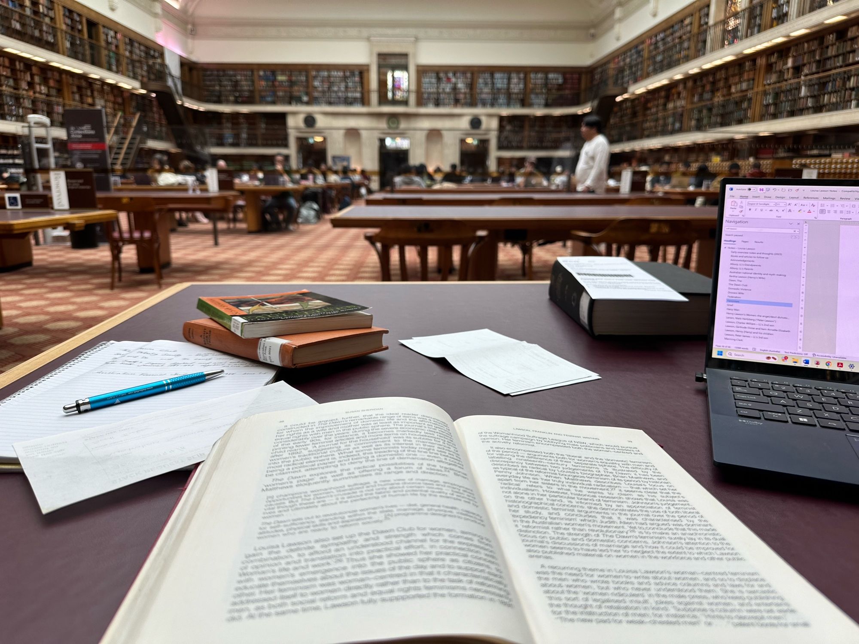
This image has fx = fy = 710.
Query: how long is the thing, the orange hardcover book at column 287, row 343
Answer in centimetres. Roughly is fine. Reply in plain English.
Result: Measured end to end, the orange hardcover book at column 287, row 343 is approximately 22 cm.
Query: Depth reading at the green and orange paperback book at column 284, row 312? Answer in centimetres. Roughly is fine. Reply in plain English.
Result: The estimated depth of the green and orange paperback book at column 284, row 312 from the camera is 82 cm.
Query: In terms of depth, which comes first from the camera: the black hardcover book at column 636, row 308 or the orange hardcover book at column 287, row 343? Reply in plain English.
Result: Weighing the black hardcover book at column 636, row 308 against the orange hardcover book at column 287, row 343 for camera distance, the nearer is the orange hardcover book.
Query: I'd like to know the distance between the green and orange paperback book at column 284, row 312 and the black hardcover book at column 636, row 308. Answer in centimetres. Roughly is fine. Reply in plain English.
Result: The estimated distance from the black hardcover book at column 636, row 308 to the green and orange paperback book at column 284, row 312 is 44 cm.
